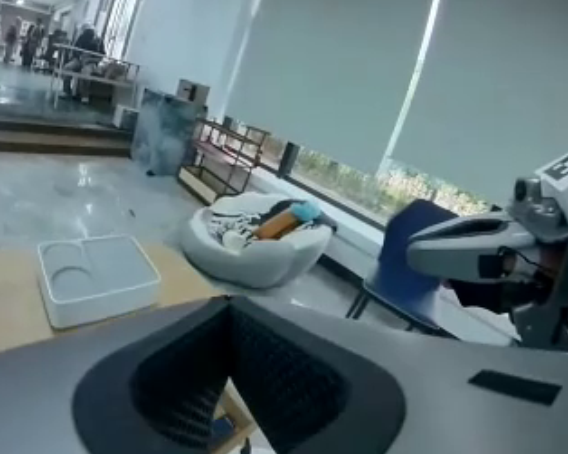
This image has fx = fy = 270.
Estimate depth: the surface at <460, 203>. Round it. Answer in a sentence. The surface at <460, 203> is at a depth of 196 centimeters.
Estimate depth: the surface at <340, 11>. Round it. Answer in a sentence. The surface at <340, 11> is at a depth of 189 centimeters.
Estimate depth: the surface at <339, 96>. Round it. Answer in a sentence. The surface at <339, 96> is at a depth of 211 centimeters.
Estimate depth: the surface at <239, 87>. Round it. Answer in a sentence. The surface at <239, 87> is at a depth of 257 centimeters.
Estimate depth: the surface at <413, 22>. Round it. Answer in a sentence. The surface at <413, 22> is at a depth of 167 centimeters.
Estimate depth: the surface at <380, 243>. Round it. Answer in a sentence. The surface at <380, 243> is at a depth of 200 centimeters.
